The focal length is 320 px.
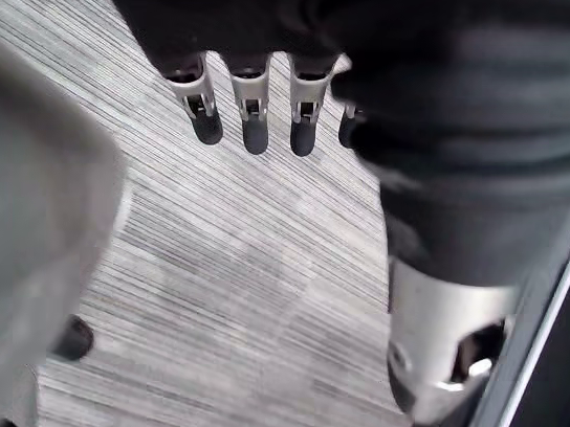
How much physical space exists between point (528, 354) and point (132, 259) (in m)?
0.909

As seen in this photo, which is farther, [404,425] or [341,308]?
[404,425]

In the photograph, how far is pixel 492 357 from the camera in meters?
0.080

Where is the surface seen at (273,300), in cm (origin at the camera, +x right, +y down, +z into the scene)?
(-2.3, 18.7, 67.3)

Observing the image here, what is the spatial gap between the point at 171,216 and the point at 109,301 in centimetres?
18.5

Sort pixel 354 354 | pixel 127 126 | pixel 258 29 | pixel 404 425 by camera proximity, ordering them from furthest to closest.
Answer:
pixel 404 425
pixel 354 354
pixel 127 126
pixel 258 29

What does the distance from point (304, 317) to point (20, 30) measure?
0.719 metres

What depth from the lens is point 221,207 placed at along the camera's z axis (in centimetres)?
63.1

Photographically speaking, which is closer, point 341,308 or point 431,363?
point 431,363

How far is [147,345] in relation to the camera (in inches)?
23.21

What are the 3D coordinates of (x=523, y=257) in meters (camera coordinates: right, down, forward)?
(0.051, 0.010, 0.067)

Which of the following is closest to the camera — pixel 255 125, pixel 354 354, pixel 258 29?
pixel 258 29

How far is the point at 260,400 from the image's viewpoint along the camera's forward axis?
664 millimetres

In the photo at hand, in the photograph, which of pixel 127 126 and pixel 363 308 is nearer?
pixel 127 126

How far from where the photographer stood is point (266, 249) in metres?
0.665

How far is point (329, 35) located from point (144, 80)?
60.6cm

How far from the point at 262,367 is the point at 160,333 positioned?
0.223 meters

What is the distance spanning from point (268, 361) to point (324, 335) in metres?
0.138

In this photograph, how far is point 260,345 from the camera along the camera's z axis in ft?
2.177

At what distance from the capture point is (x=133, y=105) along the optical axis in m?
0.572

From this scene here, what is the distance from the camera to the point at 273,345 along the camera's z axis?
67.4 cm

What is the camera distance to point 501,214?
0.198ft

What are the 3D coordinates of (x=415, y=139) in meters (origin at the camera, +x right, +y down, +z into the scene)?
(0.025, -0.014, 0.060)
